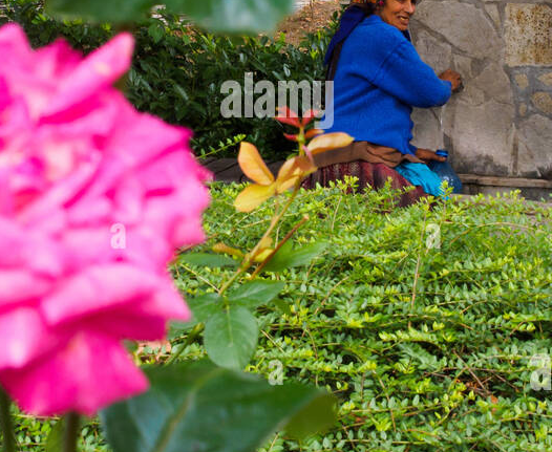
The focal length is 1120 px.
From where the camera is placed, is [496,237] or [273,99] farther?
[273,99]

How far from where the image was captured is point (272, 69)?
6.76 metres

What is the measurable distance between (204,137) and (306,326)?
4.35 m

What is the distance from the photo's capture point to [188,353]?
187 centimetres

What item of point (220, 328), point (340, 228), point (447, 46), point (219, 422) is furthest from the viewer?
point (447, 46)

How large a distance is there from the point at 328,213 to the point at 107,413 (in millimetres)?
2361

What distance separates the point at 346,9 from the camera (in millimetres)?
5537

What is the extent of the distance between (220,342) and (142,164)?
657 mm

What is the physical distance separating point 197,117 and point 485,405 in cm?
464

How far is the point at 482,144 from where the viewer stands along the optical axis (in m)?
6.41

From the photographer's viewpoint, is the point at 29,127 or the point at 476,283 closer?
the point at 29,127

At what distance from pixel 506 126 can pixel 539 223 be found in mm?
3225

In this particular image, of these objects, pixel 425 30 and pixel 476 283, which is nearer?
pixel 476 283

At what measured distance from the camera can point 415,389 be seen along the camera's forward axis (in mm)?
1970

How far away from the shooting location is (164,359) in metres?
1.73

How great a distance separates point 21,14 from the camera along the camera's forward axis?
6993mm

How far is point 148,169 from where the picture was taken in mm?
506

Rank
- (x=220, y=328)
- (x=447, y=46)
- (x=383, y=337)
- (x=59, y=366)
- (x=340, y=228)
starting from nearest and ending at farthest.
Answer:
(x=59, y=366)
(x=220, y=328)
(x=383, y=337)
(x=340, y=228)
(x=447, y=46)

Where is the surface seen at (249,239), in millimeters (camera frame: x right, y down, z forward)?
(-67, 33, 2788)

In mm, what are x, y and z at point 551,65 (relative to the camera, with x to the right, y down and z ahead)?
(1535, -894, 6171)

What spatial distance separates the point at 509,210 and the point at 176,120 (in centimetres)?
358

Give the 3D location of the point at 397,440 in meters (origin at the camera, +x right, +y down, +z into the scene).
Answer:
(0.20, 0.35, 1.87)

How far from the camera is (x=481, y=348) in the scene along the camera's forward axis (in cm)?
227
